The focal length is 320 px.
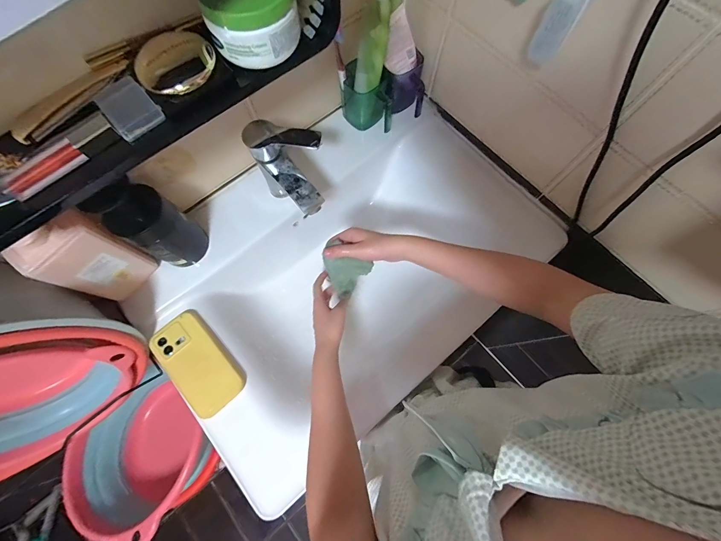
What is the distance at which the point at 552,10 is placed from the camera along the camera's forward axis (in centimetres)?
35.8

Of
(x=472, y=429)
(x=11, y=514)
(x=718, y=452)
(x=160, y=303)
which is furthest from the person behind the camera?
(x=11, y=514)

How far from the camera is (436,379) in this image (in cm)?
51.9

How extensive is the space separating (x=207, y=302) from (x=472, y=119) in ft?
1.973

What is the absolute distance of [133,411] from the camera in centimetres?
84.9

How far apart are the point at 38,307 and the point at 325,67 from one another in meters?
0.634

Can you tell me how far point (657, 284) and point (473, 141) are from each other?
0.405 metres

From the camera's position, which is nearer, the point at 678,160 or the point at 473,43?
the point at 678,160

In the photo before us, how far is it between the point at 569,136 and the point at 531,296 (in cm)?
27.0

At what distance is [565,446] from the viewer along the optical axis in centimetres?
23.0

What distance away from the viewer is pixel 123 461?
795 millimetres

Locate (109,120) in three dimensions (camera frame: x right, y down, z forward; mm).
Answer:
(-246, -147, 309)

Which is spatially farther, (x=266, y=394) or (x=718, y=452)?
(x=266, y=394)

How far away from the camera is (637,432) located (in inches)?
8.11

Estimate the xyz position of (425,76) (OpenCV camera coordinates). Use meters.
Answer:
(0.127, -0.380, 0.619)

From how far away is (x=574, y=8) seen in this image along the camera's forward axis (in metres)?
0.347

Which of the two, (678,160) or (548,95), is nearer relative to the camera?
(678,160)

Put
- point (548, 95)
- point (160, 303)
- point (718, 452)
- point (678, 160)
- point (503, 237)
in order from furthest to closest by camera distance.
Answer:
point (503, 237)
point (160, 303)
point (548, 95)
point (678, 160)
point (718, 452)

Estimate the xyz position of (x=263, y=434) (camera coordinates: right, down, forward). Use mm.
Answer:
(-156, 266, 511)

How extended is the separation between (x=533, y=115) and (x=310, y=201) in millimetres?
381

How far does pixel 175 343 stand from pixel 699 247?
0.802 meters

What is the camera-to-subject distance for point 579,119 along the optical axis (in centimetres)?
45.0

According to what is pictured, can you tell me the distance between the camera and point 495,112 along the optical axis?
556 millimetres
